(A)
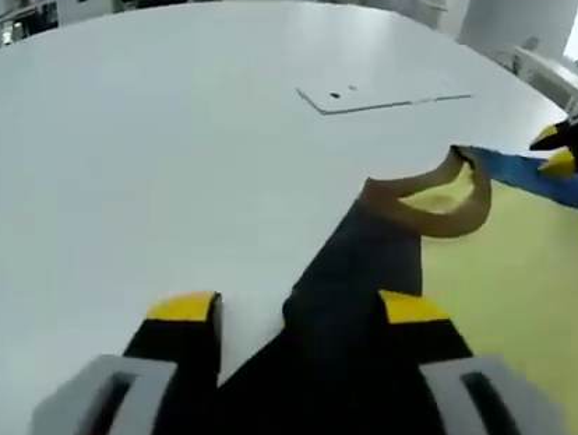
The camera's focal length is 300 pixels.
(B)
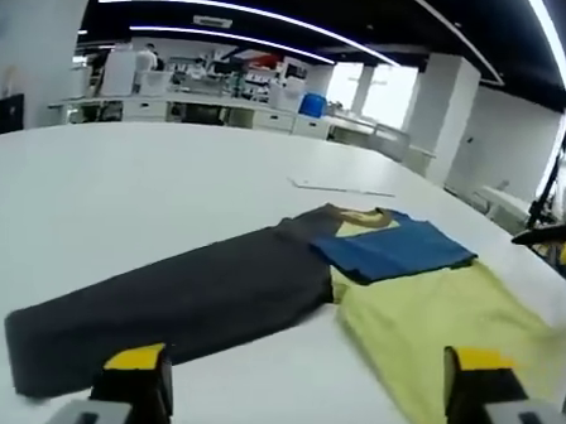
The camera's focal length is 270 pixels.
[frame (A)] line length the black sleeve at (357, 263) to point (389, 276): 20 millimetres.
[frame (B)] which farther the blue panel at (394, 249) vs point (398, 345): The blue panel at (394, 249).
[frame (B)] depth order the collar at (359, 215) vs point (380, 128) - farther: Point (380, 128).
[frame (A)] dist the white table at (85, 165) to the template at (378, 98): 303 millimetres.
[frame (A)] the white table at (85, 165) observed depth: 187 millimetres.
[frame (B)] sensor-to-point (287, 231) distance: 351 millimetres.
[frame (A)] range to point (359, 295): 146 millimetres.
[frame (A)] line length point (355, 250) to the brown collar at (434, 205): 77 millimetres.
